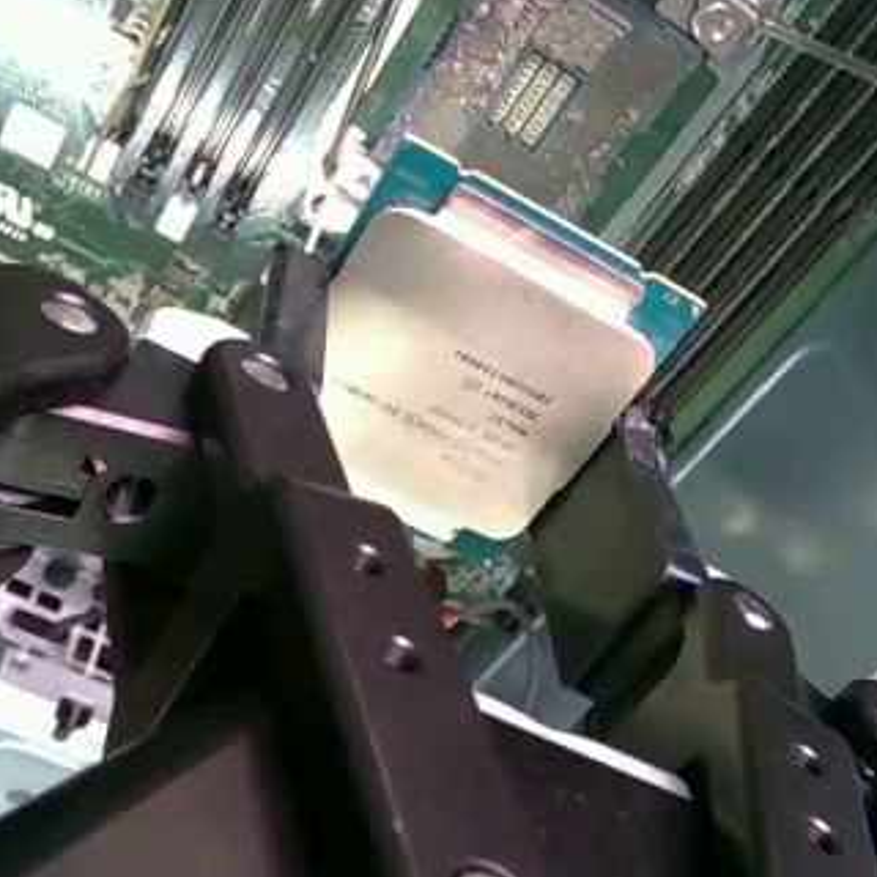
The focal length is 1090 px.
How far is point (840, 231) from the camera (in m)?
0.258
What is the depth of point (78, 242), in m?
0.270
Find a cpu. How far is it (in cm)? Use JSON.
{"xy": [508, 352], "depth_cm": 14.3}
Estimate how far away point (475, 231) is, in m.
0.141
